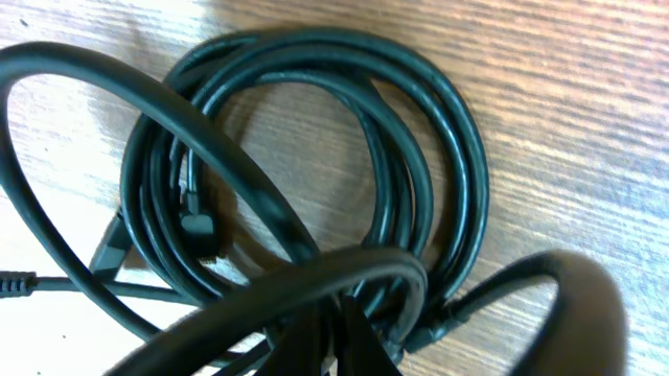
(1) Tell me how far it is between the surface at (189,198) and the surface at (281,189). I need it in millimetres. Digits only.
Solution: 35
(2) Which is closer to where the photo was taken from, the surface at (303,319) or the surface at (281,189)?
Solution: surface at (303,319)
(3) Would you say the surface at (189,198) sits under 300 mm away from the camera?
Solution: Yep.
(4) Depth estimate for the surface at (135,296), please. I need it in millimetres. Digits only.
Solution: 153
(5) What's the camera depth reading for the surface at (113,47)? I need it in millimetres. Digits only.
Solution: 140
